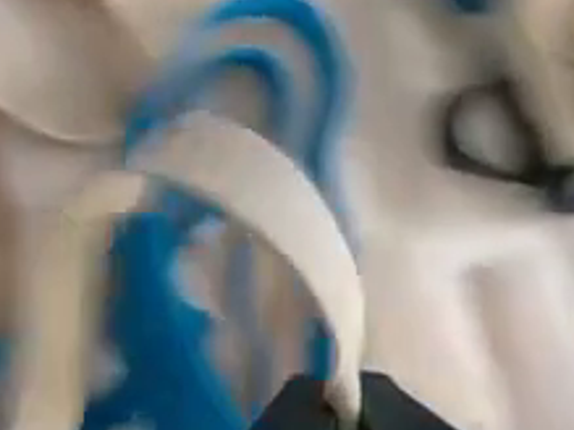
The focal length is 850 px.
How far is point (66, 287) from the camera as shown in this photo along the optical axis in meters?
0.170

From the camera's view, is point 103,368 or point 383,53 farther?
point 383,53

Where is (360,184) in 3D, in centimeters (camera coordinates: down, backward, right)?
(-1.0, -29.0, 2.5)

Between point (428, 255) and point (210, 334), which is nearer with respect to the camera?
point (210, 334)

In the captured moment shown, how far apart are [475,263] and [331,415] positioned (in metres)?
0.226

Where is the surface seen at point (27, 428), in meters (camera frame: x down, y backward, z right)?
(0.045, -0.174, -0.054)

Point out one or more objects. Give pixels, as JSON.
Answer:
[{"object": "thin tan rubber band", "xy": [273, 192]}]

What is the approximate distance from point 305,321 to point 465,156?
0.260ft

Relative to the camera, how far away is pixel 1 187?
248 mm

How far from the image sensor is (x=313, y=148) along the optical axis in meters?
0.279

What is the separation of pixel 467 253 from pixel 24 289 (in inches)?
6.01

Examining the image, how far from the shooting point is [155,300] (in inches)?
8.98

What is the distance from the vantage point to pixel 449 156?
0.298m

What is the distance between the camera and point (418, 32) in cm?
29.9

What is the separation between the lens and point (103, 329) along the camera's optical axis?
0.247 meters

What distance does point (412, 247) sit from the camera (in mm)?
297

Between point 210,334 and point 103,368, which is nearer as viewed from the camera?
point 103,368

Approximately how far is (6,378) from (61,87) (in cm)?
8.7
